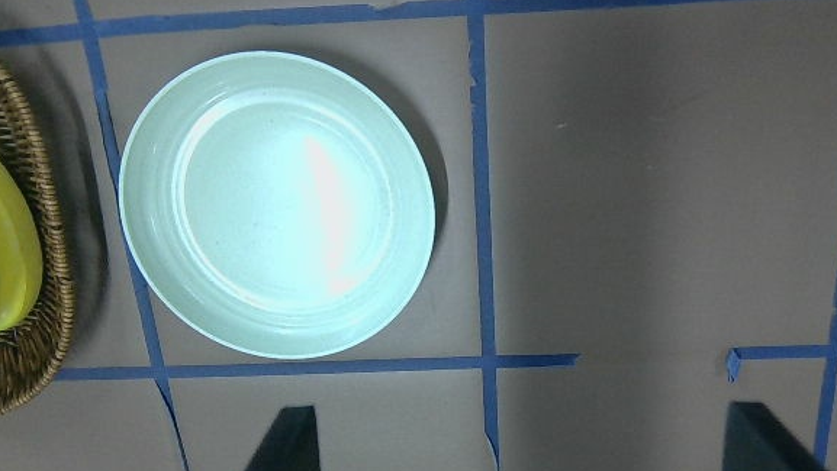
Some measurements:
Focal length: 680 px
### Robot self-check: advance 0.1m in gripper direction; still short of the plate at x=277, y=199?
Yes

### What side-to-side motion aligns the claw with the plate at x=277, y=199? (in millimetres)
left: 144

